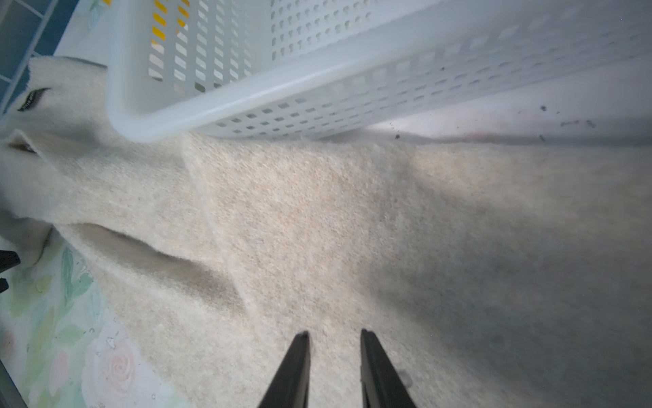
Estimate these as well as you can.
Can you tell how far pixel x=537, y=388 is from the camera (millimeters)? 118 mm
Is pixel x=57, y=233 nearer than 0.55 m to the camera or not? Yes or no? yes
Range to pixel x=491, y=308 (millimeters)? 133 mm
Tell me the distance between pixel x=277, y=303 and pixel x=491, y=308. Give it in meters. 0.128 m
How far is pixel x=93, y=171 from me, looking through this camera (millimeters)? 224 mm
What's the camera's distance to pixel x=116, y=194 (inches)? 8.8 in
